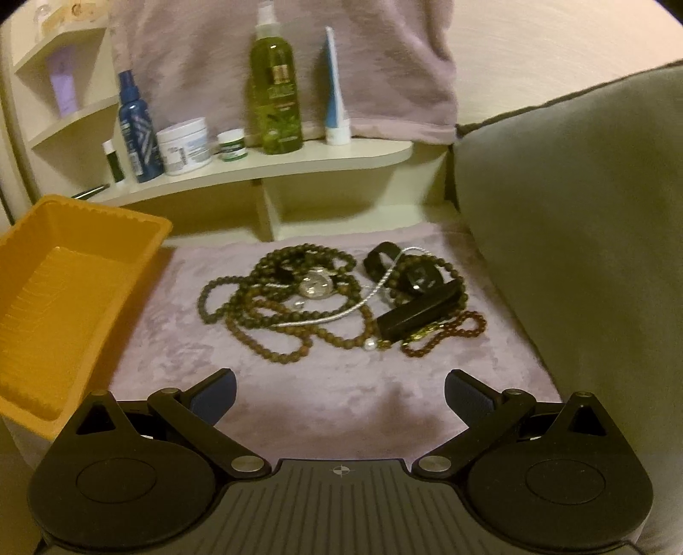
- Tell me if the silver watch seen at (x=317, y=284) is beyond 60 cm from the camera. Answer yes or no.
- No
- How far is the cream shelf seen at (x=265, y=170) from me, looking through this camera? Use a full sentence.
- In camera coordinates, the cream shelf seen at (x=265, y=170) has a depth of 30 cm.
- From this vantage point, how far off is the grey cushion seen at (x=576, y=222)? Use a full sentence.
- From where the picture was taken, the grey cushion seen at (x=576, y=222) is about 17 cm away.
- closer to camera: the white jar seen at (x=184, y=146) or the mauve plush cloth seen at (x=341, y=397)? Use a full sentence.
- In the depth comparison of the white jar seen at (x=184, y=146) and the mauve plush cloth seen at (x=341, y=397), the closer one is the mauve plush cloth.
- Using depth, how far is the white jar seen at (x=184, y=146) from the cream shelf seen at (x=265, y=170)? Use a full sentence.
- A string stretched from the white jar seen at (x=184, y=146) to the cream shelf seen at (x=265, y=170) would measure 11 cm.
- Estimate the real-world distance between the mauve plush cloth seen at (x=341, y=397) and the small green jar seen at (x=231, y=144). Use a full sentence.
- A string stretched from the mauve plush cloth seen at (x=341, y=397) to the small green jar seen at (x=231, y=144) would measure 29 cm.
